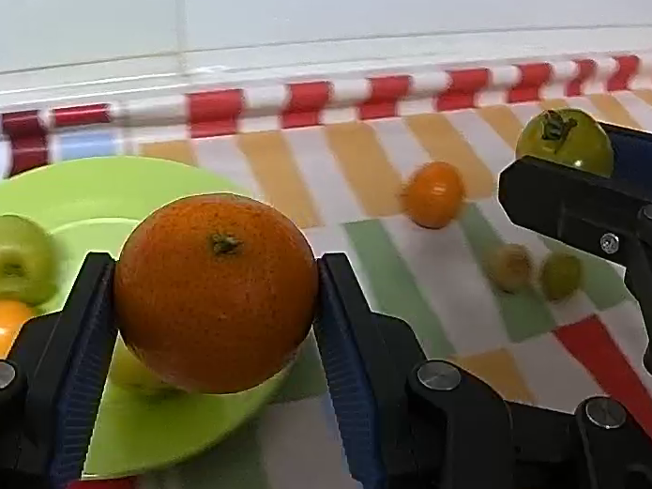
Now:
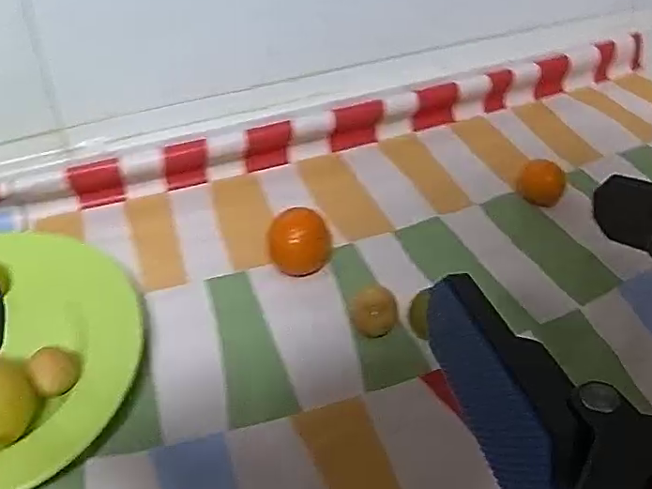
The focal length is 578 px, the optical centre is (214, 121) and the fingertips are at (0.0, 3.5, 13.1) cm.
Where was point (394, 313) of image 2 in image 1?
[528, 271]
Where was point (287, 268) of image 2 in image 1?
[421, 220]
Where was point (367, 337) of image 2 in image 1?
[503, 292]
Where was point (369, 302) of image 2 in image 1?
[511, 258]
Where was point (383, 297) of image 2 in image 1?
[521, 254]
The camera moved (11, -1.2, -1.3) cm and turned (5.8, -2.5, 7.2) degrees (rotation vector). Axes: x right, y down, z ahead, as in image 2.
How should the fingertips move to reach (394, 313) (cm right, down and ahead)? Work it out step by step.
Match in image 1: (528, 271)
Lens distortion: too large to triangulate
Depth by eye ≈ 28.6 cm
Right of the camera ≈ 9.6 cm
Down from the camera ≈ 10.2 cm
From the fingertips = (right, down, depth) - fingertips = (9.6, 10.2, 28.6) - (0.0, 3.5, 13.1) = (9.6, 6.7, 15.5) cm
Between the fingers? no
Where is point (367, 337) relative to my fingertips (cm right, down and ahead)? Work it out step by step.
Match in image 1: (503, 292)
Lens distortion: too large to triangulate
Depth by eye ≈ 29.2 cm
Right of the camera ≈ 8.3 cm
Down from the camera ≈ 11.8 cm
From the fingertips = (right, down, depth) - fingertips = (8.3, 11.8, 29.2) - (0.0, 3.5, 13.1) = (8.3, 8.3, 16.1) cm
Between the fingers? no
